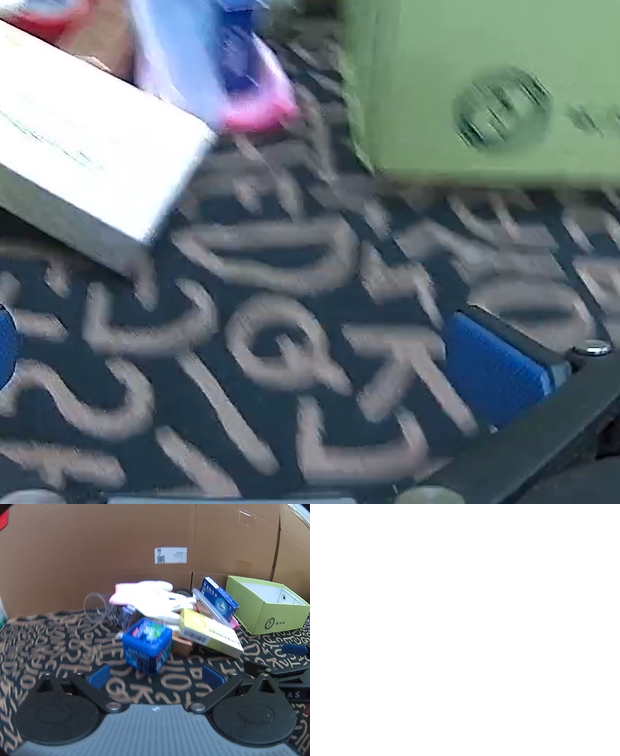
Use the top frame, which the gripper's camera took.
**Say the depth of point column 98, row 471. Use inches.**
6.3 inches

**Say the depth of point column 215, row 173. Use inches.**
9.8 inches

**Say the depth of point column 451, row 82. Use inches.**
8.9 inches

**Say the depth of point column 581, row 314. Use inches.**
8.4 inches

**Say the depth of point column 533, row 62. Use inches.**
8.7 inches

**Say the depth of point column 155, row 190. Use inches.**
8.1 inches

